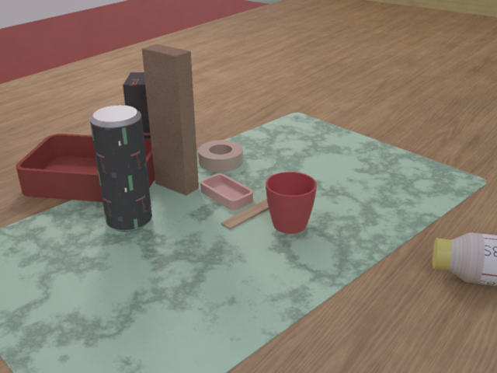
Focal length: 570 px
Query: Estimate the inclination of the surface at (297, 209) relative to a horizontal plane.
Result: 82 deg
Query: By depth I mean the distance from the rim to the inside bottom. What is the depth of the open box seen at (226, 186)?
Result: 0.4 in
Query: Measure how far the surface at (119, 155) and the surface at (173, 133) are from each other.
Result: 4.0 in
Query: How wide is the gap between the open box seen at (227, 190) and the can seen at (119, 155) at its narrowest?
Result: 3.0 in
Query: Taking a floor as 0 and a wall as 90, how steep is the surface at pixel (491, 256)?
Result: 46 deg
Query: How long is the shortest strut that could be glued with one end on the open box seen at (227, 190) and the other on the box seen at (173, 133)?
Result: 0.2 in
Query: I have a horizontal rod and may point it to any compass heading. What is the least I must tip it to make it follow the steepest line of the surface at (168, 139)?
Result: 90 deg
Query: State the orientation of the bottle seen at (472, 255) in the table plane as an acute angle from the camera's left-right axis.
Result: 13 deg
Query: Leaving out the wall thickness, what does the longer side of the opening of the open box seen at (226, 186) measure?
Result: 2.4 in
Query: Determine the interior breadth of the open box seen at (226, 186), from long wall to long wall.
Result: 1.2 in
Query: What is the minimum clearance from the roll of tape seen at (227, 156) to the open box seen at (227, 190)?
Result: 1.1 in
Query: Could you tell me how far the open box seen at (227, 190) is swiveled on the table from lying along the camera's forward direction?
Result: 41 deg
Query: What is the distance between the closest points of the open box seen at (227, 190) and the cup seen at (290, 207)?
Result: 1.6 in
